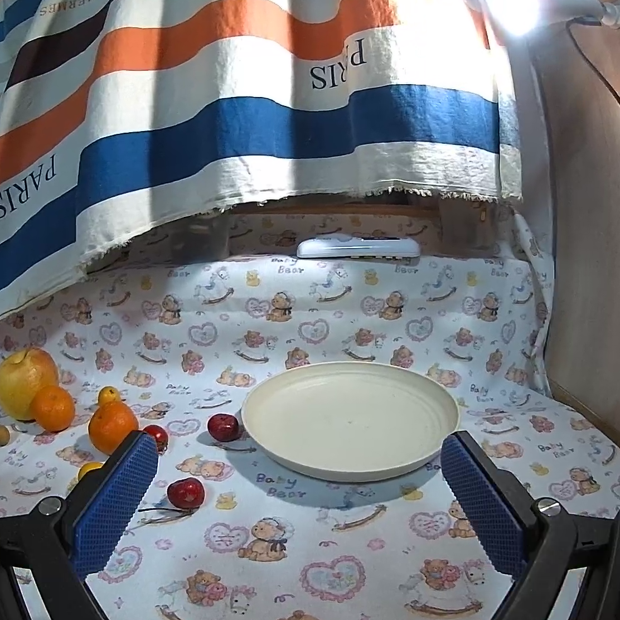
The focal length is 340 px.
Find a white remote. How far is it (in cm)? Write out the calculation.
Pixel: (326, 245)
Edge pixels: (298, 245), (419, 245)
Size in pixels = 419 - 298 = 121 px
True size ~ 13.7 cm
Distance = focal length * true size / size in pixels = 340 * 13.7 / 121 = 38.5 cm
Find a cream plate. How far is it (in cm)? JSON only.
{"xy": [335, 421], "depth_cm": 31.1}
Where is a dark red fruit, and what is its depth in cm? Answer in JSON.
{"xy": [165, 439], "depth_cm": 27.3}
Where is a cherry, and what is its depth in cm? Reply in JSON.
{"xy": [187, 492], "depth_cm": 20.2}
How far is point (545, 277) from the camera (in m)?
0.36
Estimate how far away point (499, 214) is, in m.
0.38
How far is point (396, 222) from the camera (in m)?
0.48
